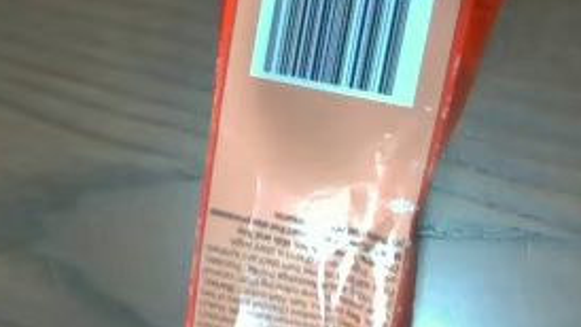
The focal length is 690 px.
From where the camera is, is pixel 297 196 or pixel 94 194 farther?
pixel 94 194

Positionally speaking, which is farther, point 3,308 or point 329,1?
point 3,308

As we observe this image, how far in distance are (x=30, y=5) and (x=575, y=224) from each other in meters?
0.184

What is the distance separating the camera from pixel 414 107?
158mm

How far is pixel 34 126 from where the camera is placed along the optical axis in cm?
23.3

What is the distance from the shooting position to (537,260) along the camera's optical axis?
211 millimetres

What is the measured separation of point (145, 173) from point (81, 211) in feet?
0.091

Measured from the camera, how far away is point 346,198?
0.166 m

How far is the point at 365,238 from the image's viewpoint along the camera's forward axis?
0.167 meters

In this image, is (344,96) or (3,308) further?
(3,308)

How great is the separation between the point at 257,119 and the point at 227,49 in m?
0.018

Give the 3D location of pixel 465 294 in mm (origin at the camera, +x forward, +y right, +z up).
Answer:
(218, 56, -41)

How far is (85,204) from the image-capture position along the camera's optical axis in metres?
0.237

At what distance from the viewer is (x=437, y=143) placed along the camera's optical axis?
16.0 centimetres

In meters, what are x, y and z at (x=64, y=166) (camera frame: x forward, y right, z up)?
(0.234, -0.075, -0.001)

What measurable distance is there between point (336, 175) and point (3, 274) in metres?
0.146

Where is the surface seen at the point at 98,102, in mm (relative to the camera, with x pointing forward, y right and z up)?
(226, -62, 20)

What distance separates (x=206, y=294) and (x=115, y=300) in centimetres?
7.5

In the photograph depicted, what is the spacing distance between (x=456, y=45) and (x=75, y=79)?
12.9 centimetres

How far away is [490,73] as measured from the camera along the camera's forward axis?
19.9 cm

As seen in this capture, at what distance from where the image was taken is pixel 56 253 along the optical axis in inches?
9.60
